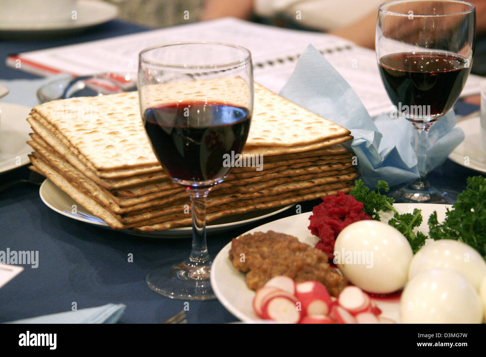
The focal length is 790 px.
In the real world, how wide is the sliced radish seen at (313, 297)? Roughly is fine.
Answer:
Approximately 24 mm
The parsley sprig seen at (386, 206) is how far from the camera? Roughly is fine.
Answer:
Approximately 534 mm
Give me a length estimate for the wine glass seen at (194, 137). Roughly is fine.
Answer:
Approximately 152 mm
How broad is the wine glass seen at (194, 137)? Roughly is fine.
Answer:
Approximately 57 mm
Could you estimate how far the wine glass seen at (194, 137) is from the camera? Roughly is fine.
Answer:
Approximately 463 mm
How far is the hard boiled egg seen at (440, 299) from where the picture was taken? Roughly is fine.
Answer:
Approximately 422 mm
